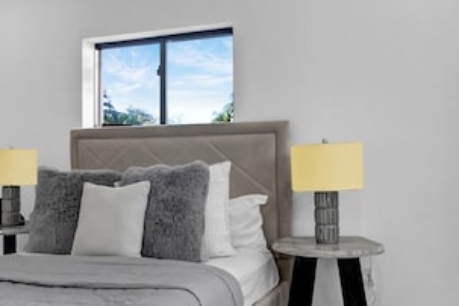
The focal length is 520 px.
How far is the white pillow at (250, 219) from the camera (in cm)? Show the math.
Edge pixels: (248, 194), (248, 249)
Physical span ≈ 34.8 cm
Span in pixels = 249 - 194 = 55 px
Distance from the camera = focal length × physical span / span in pixels = 520 × 34.8 / 55 = 329.0 cm
